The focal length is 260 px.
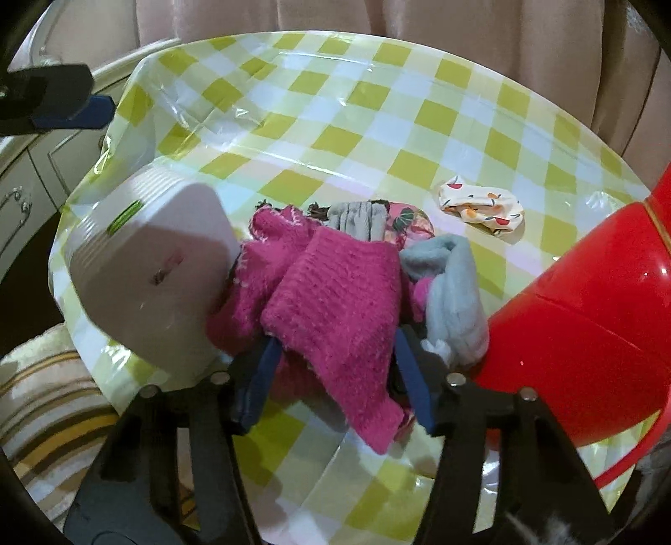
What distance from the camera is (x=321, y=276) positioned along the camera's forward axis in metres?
0.12

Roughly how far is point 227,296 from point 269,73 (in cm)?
44.7

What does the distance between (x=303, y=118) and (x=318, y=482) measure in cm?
43.3

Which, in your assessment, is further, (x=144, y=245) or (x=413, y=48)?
(x=413, y=48)

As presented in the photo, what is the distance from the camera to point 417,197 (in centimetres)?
28.6

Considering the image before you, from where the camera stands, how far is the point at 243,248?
0.13m

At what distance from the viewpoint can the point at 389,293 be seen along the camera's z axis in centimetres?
13.7

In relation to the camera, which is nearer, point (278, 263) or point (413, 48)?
point (278, 263)

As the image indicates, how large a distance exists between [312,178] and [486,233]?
0.697 feet

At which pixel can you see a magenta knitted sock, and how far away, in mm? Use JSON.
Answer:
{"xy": [336, 310], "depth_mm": 120}

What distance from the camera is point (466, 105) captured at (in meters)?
0.32

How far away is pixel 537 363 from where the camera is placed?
0.319ft

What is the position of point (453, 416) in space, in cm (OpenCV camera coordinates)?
(3.3, 4.5, 6.0)

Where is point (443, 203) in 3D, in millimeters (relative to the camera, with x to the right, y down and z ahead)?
(118, -65, 271)

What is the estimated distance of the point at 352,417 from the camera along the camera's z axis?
111 millimetres

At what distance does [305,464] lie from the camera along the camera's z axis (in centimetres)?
12.3

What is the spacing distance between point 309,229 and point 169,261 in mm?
87

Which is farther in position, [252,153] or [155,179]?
[252,153]
